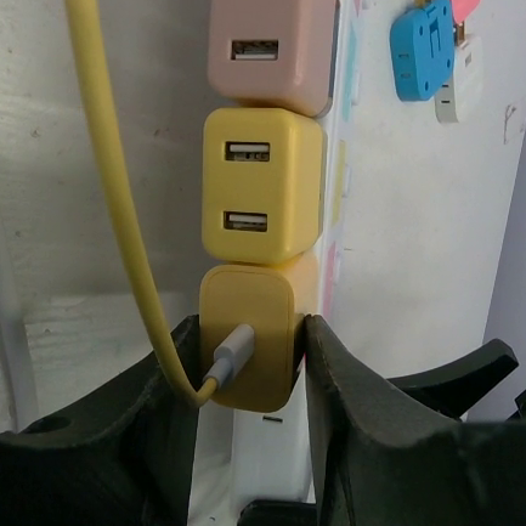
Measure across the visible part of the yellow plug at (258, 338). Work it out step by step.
Physical size ≈ 4.1 cm
Edge pixels: (258, 266), (258, 411)
Size in pixels = 411 − 266 = 145 px
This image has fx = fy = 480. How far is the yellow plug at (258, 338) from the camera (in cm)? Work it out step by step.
Depth = focal length × physical size ÷ size in pixels = 480 × 4.1 ÷ 145 = 13.6 cm
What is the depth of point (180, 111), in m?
0.18
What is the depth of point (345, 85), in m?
0.16
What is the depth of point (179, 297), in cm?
19.6
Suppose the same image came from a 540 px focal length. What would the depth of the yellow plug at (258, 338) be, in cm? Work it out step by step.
Depth = focal length × physical size ÷ size in pixels = 540 × 4.1 ÷ 145 = 15.3 cm
